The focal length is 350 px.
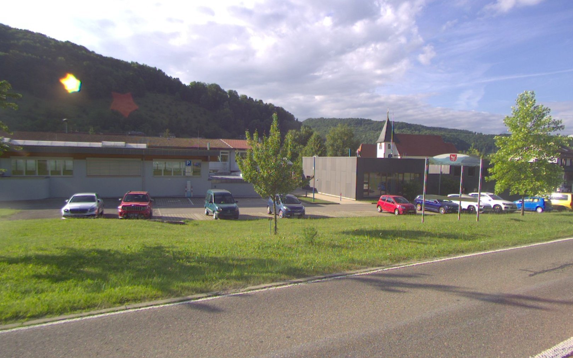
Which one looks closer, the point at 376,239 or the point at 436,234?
the point at 376,239

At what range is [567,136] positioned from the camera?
22.0 meters

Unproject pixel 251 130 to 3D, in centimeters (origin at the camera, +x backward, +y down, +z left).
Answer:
(-1399, -186, 141)

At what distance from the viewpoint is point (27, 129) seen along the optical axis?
170 ft

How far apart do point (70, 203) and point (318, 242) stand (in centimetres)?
1657

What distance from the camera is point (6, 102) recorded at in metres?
9.58

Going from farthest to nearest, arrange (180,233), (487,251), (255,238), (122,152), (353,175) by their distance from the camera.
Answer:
(353,175) > (122,152) > (180,233) > (255,238) > (487,251)

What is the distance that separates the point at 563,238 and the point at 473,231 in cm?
319

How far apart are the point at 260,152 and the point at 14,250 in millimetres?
7599

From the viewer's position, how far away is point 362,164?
4220cm

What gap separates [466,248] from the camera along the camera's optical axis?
823cm

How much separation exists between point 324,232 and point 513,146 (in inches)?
740

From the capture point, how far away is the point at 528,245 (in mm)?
8363

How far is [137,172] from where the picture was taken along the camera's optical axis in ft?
114

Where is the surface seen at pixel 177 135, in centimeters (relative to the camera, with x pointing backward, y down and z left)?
(-6083, -737, 1916)

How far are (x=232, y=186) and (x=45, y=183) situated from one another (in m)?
17.9

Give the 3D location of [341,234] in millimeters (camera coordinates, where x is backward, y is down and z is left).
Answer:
(-11419, 1740, -1775)

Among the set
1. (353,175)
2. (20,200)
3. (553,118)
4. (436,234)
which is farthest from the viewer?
(353,175)

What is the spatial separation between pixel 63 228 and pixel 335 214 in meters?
16.8

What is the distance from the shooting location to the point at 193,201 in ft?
107

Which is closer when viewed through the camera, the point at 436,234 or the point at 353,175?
the point at 436,234

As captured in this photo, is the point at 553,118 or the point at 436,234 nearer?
the point at 436,234

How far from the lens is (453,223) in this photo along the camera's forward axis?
48.6 feet
